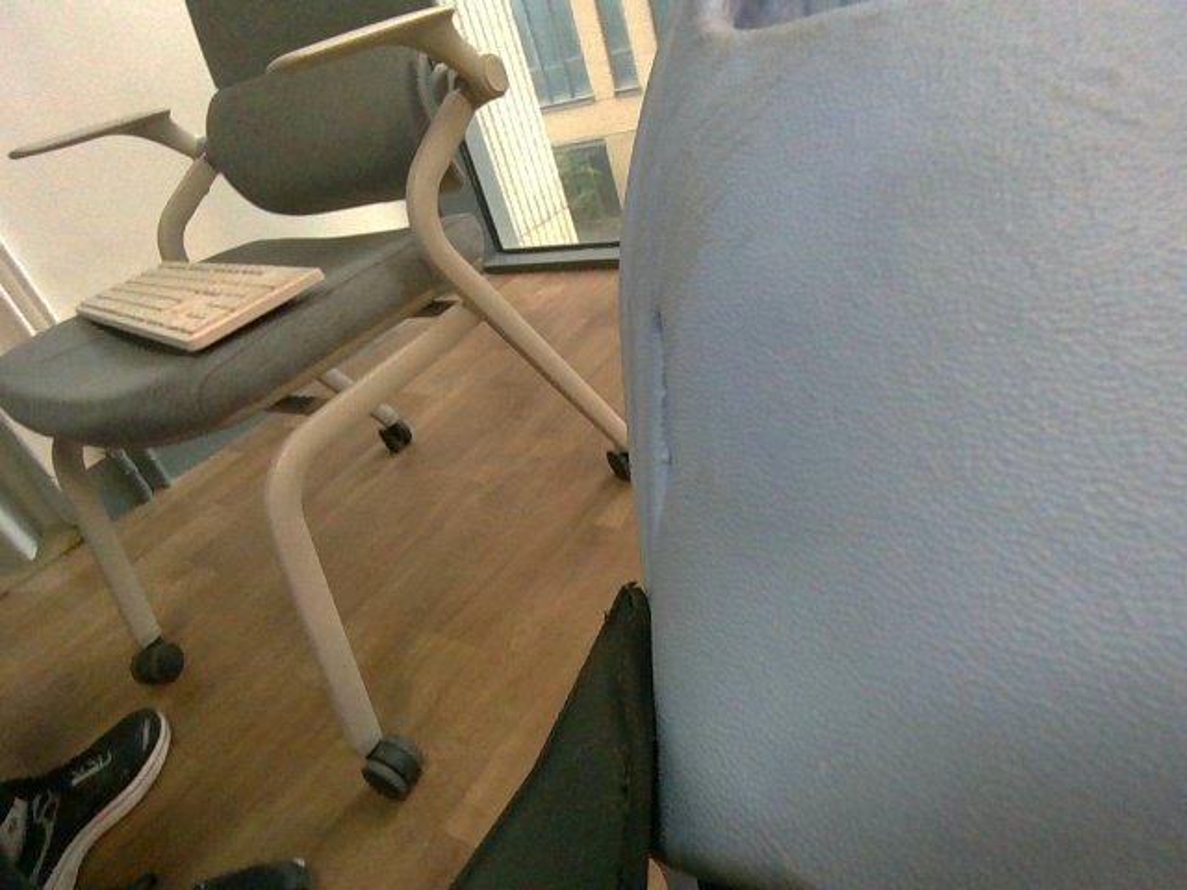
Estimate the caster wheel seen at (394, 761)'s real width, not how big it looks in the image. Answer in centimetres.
5 cm.
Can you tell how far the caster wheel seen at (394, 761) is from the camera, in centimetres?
70 cm.
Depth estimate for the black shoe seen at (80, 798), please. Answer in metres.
0.79 m.
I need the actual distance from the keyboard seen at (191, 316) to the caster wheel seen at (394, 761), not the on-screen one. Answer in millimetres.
455 mm.
